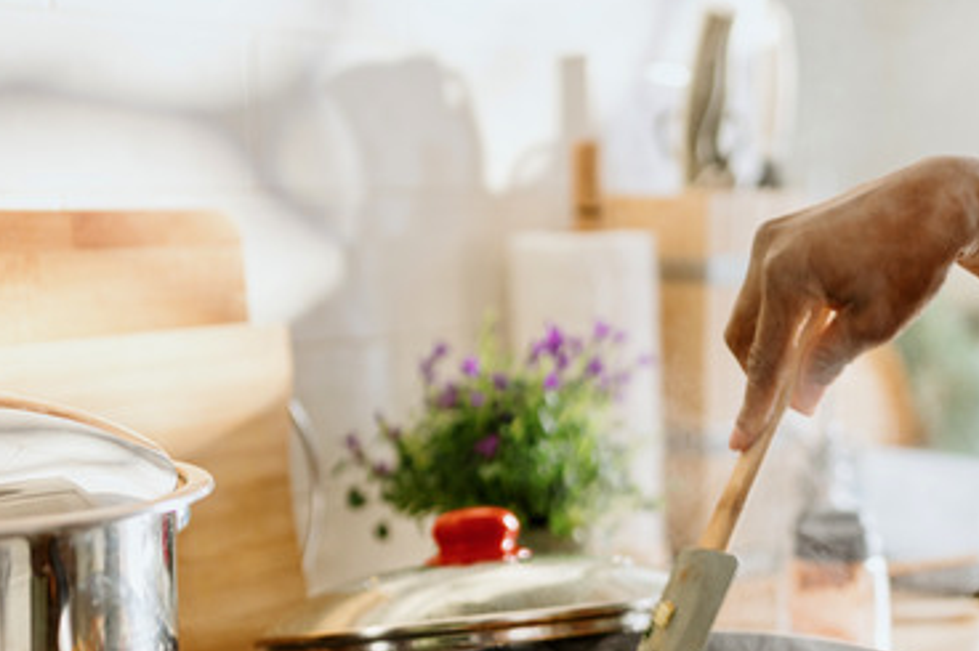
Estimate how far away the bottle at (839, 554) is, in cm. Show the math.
Endpoints: (835, 435), (835, 640)
Physical span ~ 17.8 cm
Span in the image = 640 - 435 = 205 px
Focal length ~ 1680 px
Distance = focal length * physical span / span in the image = 1680 * 17.8 / 205 = 145.9 cm
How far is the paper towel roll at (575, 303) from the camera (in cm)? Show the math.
Endpoints: (581, 232), (591, 551)
Physical span ~ 32.0 cm
Span in the image = sqrt((591 - 581)**2 + (551 - 232)**2) = 319 px
Distance = focal length * physical span / span in the image = 1680 * 32.0 / 319 = 168.5 cm
